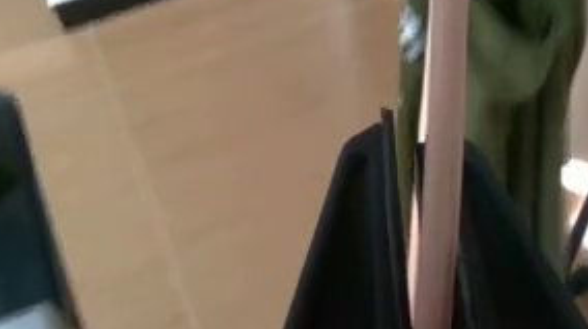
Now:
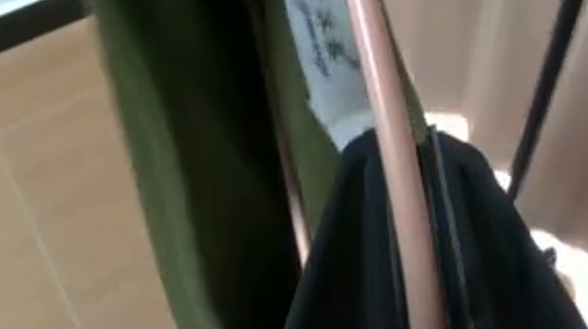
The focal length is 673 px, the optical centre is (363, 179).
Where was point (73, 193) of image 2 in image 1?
[181, 145]
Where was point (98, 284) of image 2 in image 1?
[197, 230]
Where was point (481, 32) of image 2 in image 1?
[587, 21]
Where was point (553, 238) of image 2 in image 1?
out of view
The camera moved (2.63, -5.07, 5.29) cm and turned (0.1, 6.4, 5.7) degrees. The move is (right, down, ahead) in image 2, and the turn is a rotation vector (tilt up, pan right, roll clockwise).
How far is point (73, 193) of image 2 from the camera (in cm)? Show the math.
Match in image 1: (181, 145)
Lens distortion: small
Without the rotation = (181, 145) rotated by (-0.1, -6.4, -5.7) degrees = (95, 168)
Parallax in y = 168 − 193 = -25 px
Pixels from centre = 168 − 179 = -11 px
Depth = (focal length × move down − pixels from centre × move ahead) / parallax = (673 × (-5.07) − (-11) × 5.29) / (-25) = (-3412.11 − (-58.19)) / (-25) = -3353.92 / (-25) = 134.2 cm
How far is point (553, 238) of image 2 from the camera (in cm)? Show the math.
Match in image 1: out of view, so can't triangulate
Estimated depth ≈ 118.9 cm
